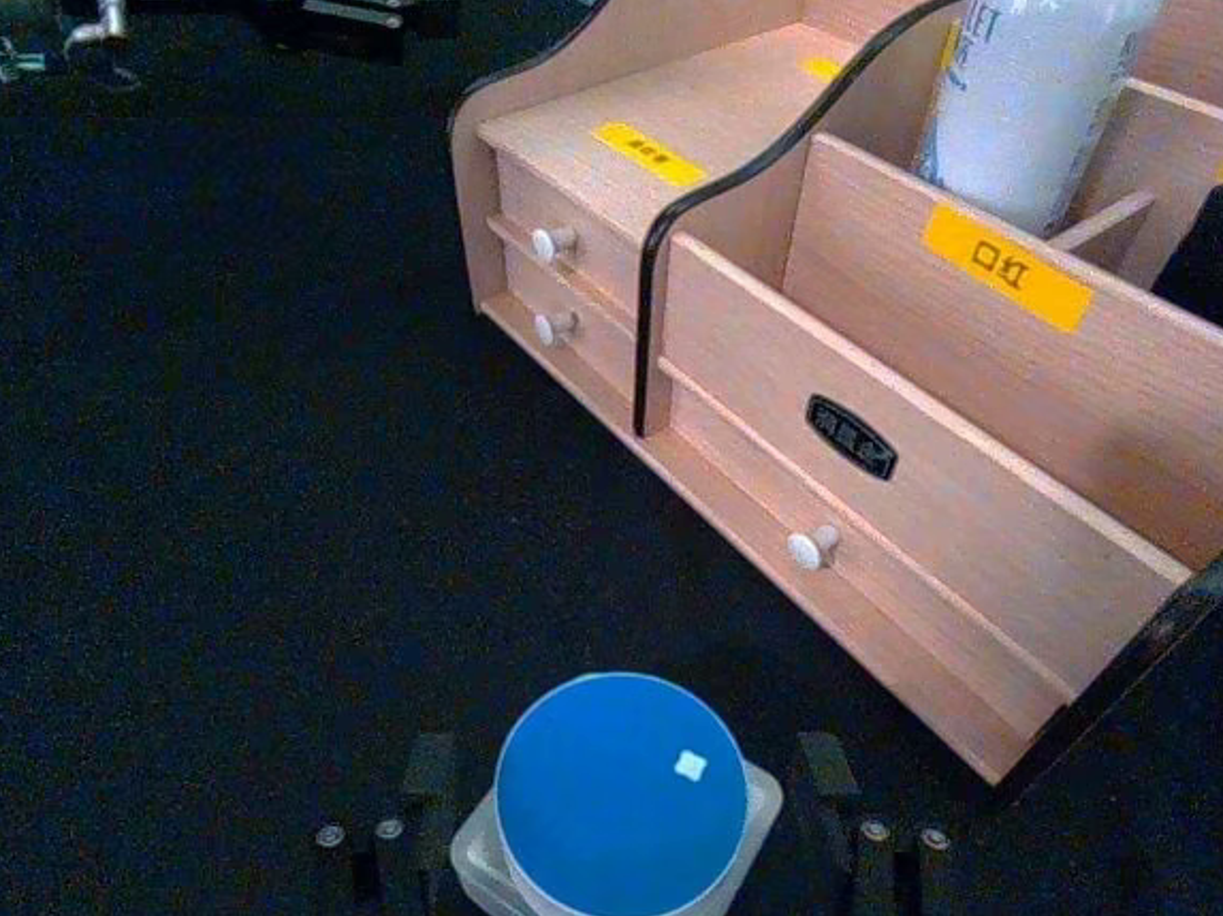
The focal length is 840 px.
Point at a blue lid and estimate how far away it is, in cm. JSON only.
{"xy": [622, 786], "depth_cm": 17.6}
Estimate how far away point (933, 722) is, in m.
0.234
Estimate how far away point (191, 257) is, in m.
0.405
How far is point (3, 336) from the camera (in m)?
0.365
